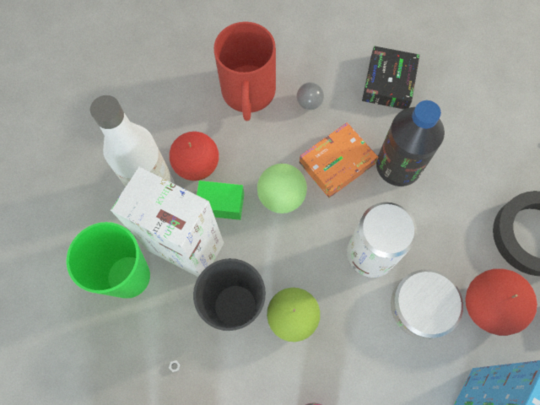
Which lies at the greater depth: the ball at [310, 95] or the bottle at [410, 143]? Reply in plain English.
Between the bottle at [410, 143] and the ball at [310, 95], the one that lies farther from the camera is the ball.
Tell me the distance from the camera to the cup at [229, 294]. Report lengths in inches. Reply in plain English.
The cup at [229, 294] is at a depth of 28.1 inches.
Kindly provide the distance between the spot at pixel [366, 93] and the bottle at [410, 143]. Report lengths in inches. Reply in plain English.
Measured in 3D, the distance from the spot at pixel [366, 93] to the bottle at [410, 143] is 6.3 inches.
Please identify which of the spot at pixel [526, 286] and the spot at pixel [335, 132] is nearest the camera. Reply in plain English.
Of the spot at pixel [335, 132] and the spot at pixel [526, 286], the one nearer the lens is the spot at pixel [526, 286].
Can you tell how far the spot at pixel [366, 93] is from the camera in inches? Reply in plain English.
Along the camera's viewing axis, the spot at pixel [366, 93] is 30.9 inches out.
